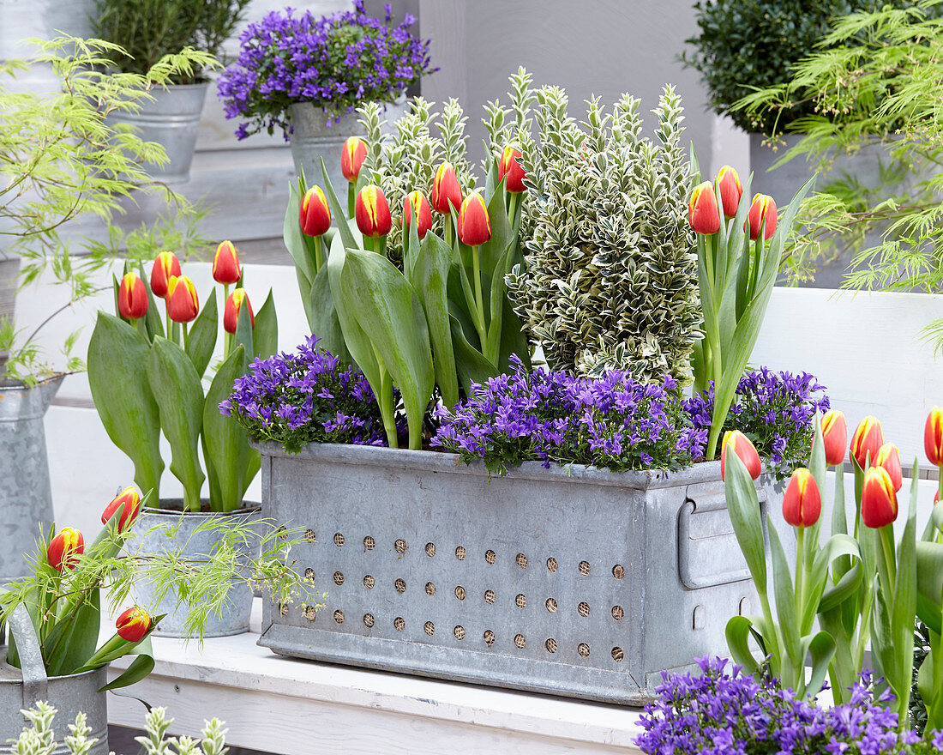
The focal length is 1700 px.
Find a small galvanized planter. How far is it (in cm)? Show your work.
Pixel: (507, 568)
Edges: (295, 549), (752, 591)
Span in the image = sqrt((752 - 295)^2 + (591 - 549)^2) = 459 px
Real span: about 44.6 cm
Depth = focal length * real span / span in the image = 1700 * 44.6 / 459 = 165.2 cm
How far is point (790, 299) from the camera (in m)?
1.921
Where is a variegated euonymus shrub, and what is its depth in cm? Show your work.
Pixel: (609, 242)
Edges: (597, 100), (621, 369)
Span in the image = sqrt((621 - 597)^2 + (369 - 100)^2) = 270 px
Real span: about 26.2 cm
Depth = focal length * real span / span in the image = 1700 * 26.2 / 270 = 165.0 cm
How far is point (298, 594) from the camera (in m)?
1.760
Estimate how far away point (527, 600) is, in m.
1.648
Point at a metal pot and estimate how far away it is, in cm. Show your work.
Pixel: (194, 547)
Edges: (169, 500), (213, 636)
Span in the image = sqrt((213 - 169)^2 + (636 - 500)^2) = 143 px
Real span: about 15.7 cm
Depth = focal length * real span / span in the image = 1700 * 15.7 / 143 = 186.6 cm
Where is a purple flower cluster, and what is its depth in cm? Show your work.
Pixel: (571, 422)
Edges: (436, 418), (706, 433)
Span in the image = sqrt((706 - 436)^2 + (433 - 418)^2) = 270 px
Real span: about 25.3 cm
Depth = focal length * real span / span in the image = 1700 * 25.3 / 270 = 159.3 cm
